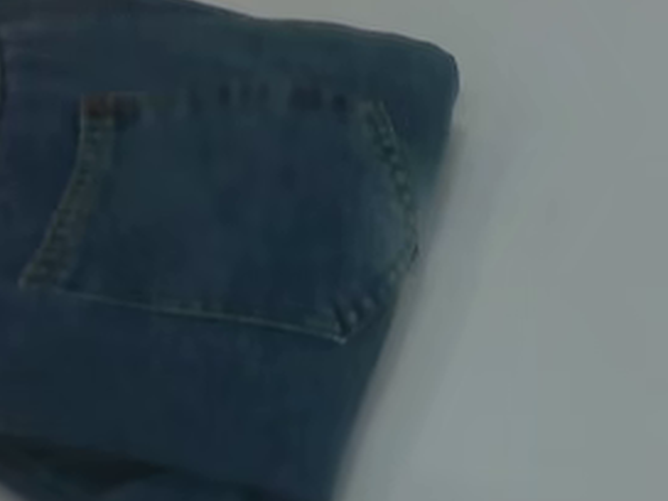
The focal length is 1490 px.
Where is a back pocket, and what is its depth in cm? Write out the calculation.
Pixel: (239, 202)
Edges: (74, 172), (414, 226)
Apparent size = sqrt((414 - 74)^2 + (226 - 172)^2) = 344 px
Physical size: about 12.1 cm
Depth = focal length * physical size / apparent size = 1490 * 12.1 / 344 = 52.4 cm
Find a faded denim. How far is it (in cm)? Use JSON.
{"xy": [92, 222], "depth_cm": 50.9}
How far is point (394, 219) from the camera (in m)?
0.546
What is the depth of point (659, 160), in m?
0.615
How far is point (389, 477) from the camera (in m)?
0.509
